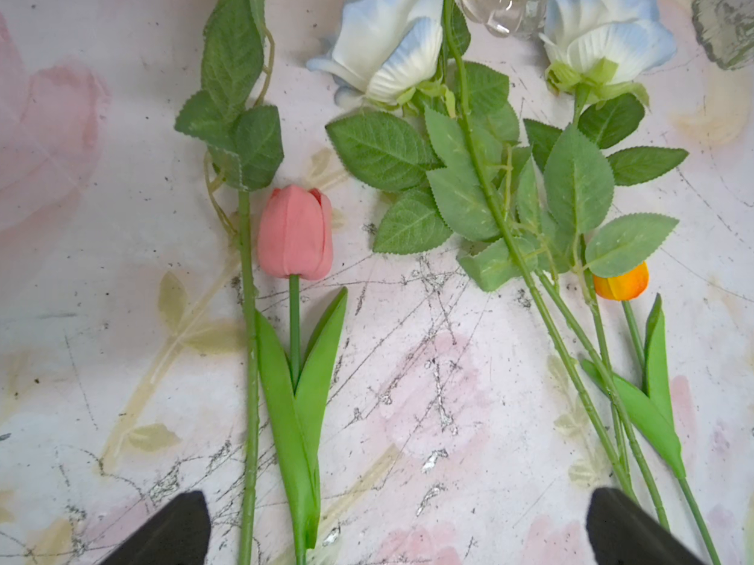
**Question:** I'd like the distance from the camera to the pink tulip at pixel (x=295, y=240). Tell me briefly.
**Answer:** Maybe 18.7 cm.

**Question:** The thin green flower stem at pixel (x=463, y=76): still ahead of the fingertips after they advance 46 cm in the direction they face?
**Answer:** no

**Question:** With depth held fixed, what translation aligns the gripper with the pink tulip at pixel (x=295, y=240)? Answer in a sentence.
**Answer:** Shift 4.7 cm left and 2.1 cm up.

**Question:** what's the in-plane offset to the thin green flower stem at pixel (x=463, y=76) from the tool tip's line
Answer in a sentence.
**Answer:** That's 3.9 cm right and 8.2 cm up.

